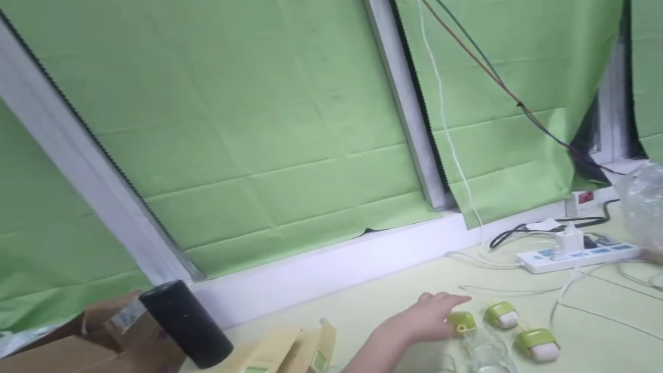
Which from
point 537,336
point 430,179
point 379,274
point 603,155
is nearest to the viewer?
point 537,336

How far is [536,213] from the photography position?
65.0 centimetres

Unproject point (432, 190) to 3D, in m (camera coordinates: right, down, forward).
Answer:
(0.304, 0.014, 0.689)

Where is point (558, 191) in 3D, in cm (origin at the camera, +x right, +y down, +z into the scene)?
(69.8, 1.4, 63.5)

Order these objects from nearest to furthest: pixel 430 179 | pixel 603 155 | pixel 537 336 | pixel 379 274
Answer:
1. pixel 537 336
2. pixel 379 274
3. pixel 430 179
4. pixel 603 155

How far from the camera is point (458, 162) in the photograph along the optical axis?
62.1 centimetres

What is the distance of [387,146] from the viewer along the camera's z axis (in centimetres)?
71.2

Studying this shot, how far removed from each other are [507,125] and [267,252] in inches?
32.31

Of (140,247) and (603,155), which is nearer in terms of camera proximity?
(140,247)

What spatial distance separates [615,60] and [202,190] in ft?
4.35

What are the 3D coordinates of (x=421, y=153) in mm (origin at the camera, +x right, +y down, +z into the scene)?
(260, -124, 680)

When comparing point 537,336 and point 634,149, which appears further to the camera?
point 634,149

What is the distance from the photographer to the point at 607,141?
73.8 cm

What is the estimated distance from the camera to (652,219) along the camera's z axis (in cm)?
31.7

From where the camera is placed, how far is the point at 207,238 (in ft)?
2.26

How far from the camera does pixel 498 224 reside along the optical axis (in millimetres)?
628

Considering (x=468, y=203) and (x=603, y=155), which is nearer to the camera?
(x=468, y=203)

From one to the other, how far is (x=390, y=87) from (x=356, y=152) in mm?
243

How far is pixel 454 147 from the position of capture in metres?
0.62

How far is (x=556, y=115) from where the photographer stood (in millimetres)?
700

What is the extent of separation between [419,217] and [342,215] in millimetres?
228

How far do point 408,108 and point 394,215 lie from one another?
386 millimetres

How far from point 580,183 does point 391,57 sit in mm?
724
